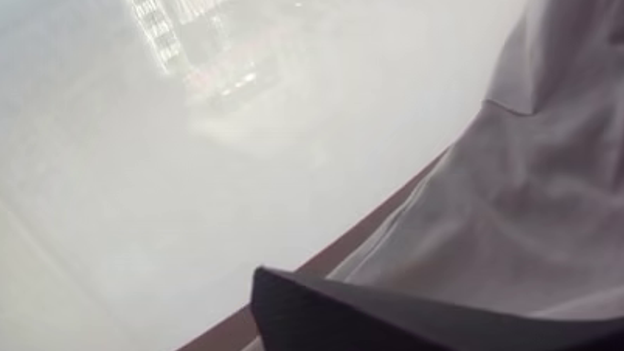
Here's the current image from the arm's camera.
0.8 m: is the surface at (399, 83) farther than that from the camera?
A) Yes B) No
B
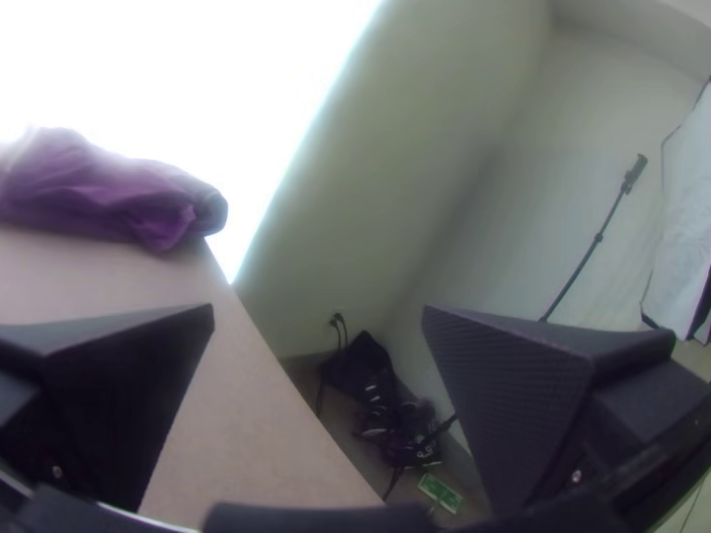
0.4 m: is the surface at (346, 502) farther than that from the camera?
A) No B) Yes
A
